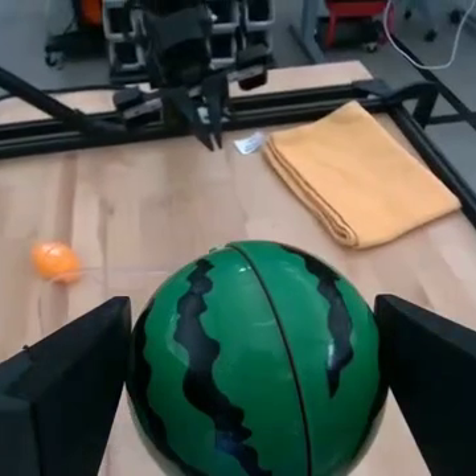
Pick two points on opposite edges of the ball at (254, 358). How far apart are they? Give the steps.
Physical size ≈ 5.1 cm
Opposite edges: (130, 358), (377, 358)
Size in the image = 377 - 130 = 247 px
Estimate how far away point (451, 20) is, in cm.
215.5
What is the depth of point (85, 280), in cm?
48.3
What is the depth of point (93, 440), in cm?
8.1
